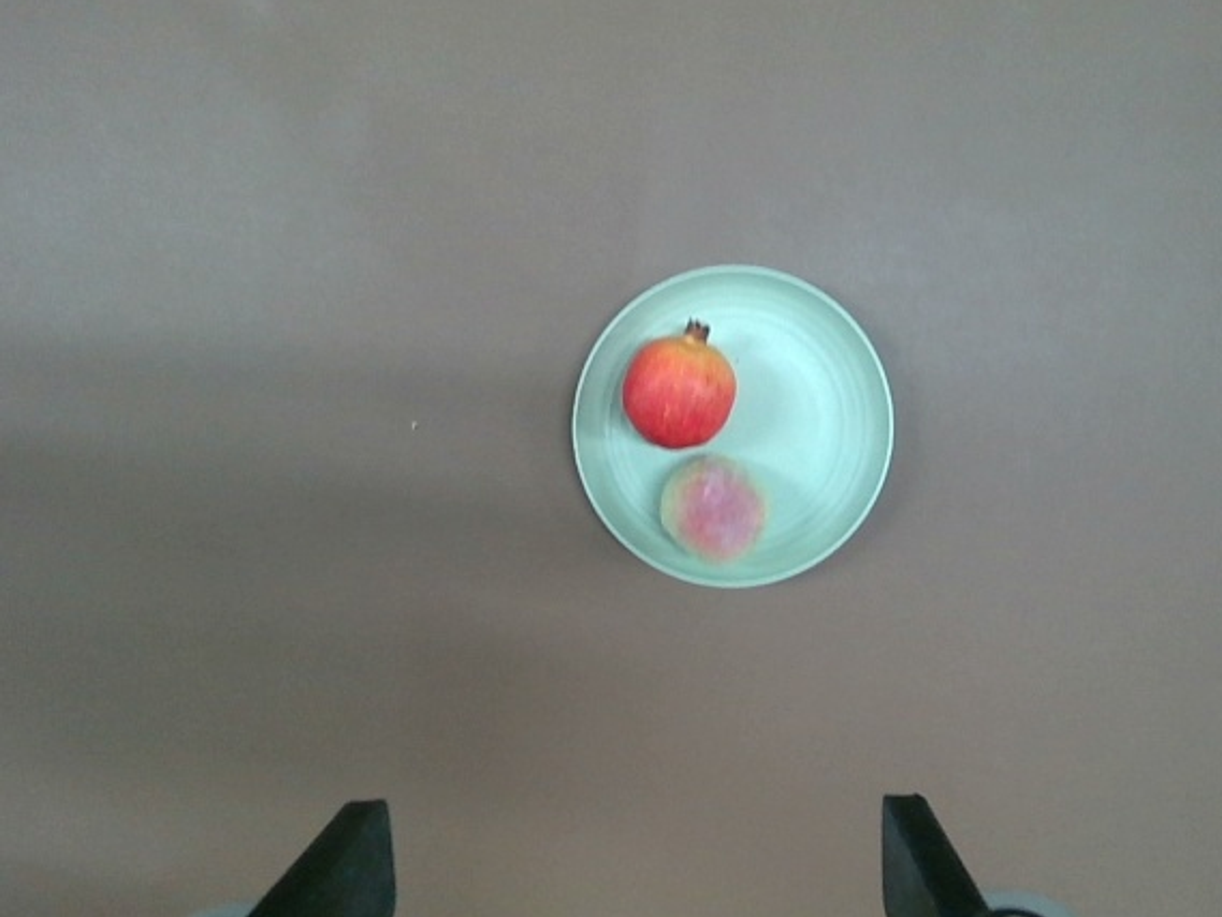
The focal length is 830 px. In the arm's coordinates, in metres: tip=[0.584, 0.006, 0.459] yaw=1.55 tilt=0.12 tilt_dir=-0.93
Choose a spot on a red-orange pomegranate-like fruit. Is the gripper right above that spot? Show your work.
Red-orange pomegranate-like fruit: pixel (679, 379)
Where the gripper would land: (728, 482)
Error right in the image ~ -0.030 m
Error up in the image ~ 0.070 m
Image right, in the arm's axes = (cos(yaw), sin(yaw)) = (cos(1.55), sin(1.55)) = (0.021, 1.000)
Image up, in the arm's axes = (-sin(yaw), cos(yaw)) = (-1.000, 0.021)
Move = error right * image right + error up * image up = -0.030 * (0.021, 1.000) + 0.070 * (-1.000, 0.021) = (-0.071, -0.029) m
Goal = tip + move = (0.584, 0.006) + (-0.071, -0.029) = (0.513, -0.023) m
Length of the move = sqrt((-0.071)**2 + (-0.029)**2) = 0.077 m
Lined up (within 0.02 m)? 0.077 >= 0.02, so no
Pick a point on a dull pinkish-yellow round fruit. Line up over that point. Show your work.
Dull pinkish-yellow round fruit: pixel (714, 507)
Where the gripper would land: (728, 482)
Error right in the image ~ -0.010 m
Error up in the image ~ -0.017 m
Image right, in the arm's axes = (cos(yaw), sin(yaw)) = (cos(1.55), sin(1.55)) = (0.021, 1.000)
Image up, in the arm's axes = (-sin(yaw), cos(yaw)) = (-1.000, 0.021)
Move = error right * image right + error up * image up = -0.010 * (0.021, 1.000) + (-0.017) * (-1.000, 0.021) = (0.017, -0.010) m
Goal = tip + move = (0.584, 0.006) + (0.017, -0.010) = (0.601, -0.004) m
Length of the move = sqrt(0.017**2 + (-0.010)**2) = 0.01972 m
Lined up before the move (within 0.02 m)? 0.01972 < 0.02, so yes
